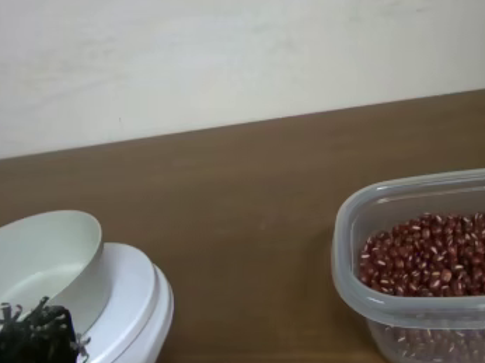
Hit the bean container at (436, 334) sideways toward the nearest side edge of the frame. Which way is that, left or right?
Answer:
right
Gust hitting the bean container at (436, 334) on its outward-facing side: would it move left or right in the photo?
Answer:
left
